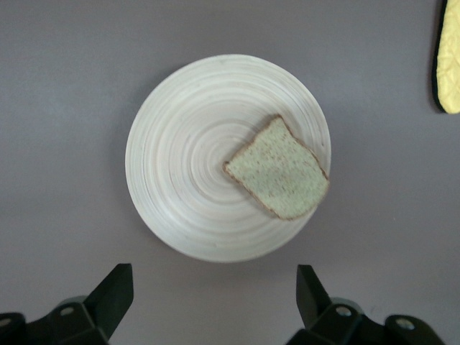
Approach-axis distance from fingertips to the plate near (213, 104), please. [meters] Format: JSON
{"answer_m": 0.25}

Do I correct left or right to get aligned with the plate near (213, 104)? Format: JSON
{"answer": "left"}

